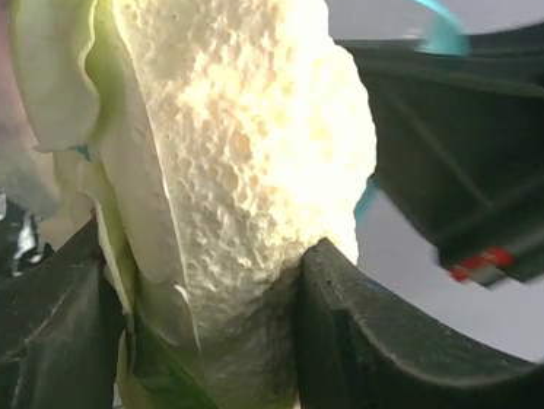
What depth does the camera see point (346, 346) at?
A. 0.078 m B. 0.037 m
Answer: A.
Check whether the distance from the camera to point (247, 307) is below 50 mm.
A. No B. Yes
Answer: A.
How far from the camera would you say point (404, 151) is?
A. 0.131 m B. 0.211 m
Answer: B.
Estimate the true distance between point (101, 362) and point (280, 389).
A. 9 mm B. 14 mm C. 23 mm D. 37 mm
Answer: D.
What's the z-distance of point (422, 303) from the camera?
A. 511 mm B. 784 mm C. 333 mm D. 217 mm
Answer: B.
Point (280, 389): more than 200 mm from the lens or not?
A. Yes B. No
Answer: B.
